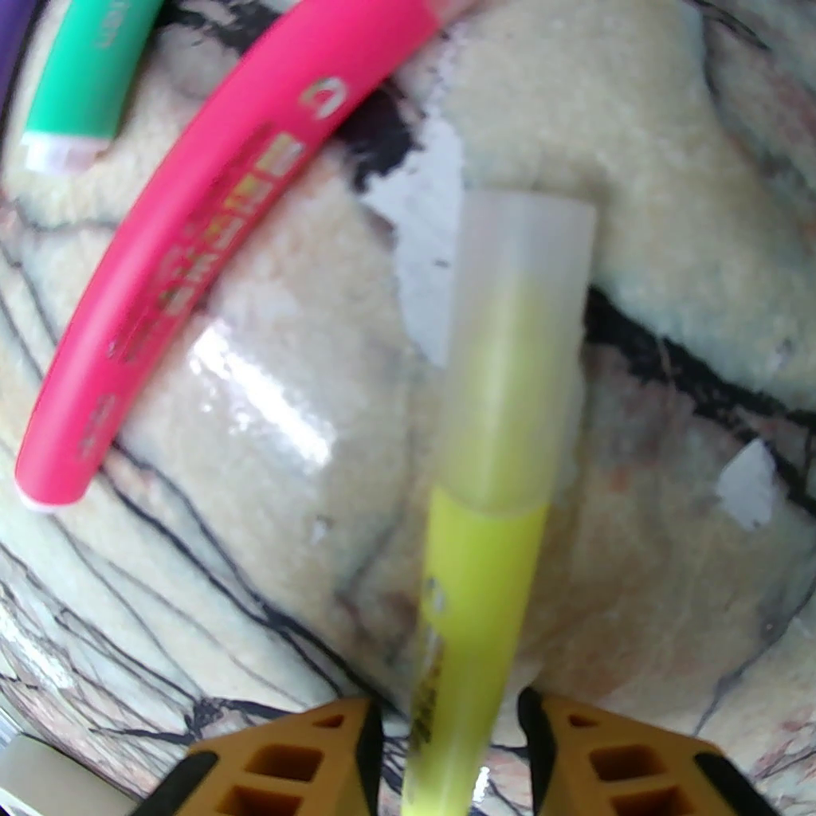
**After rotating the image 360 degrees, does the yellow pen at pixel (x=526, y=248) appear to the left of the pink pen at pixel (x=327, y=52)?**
no

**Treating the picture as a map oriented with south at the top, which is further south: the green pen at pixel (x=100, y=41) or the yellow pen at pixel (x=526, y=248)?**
the green pen

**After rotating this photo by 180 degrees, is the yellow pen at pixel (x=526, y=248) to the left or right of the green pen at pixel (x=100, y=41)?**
left

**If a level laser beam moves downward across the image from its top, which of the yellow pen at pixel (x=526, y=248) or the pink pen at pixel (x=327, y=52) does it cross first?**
the pink pen

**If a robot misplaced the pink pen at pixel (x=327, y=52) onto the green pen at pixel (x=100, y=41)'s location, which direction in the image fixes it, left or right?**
right

